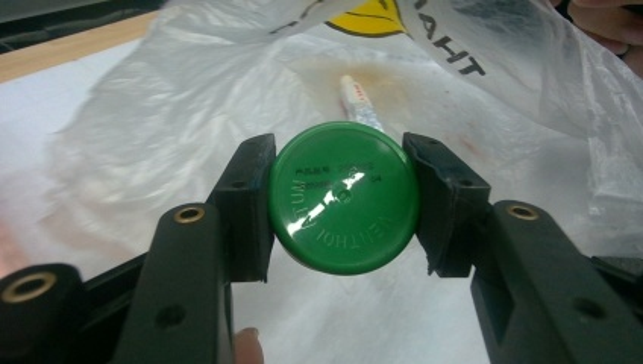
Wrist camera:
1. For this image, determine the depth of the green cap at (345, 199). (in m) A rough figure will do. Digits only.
0.09
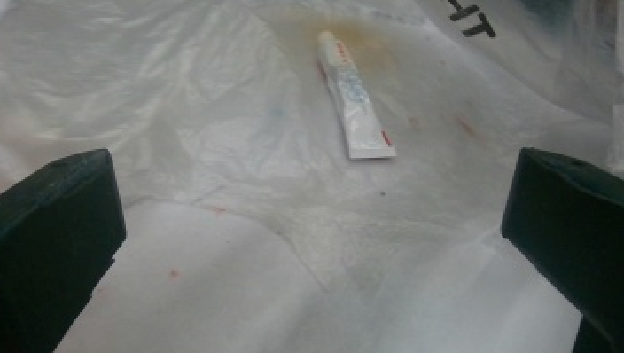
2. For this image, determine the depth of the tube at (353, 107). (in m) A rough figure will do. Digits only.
0.28
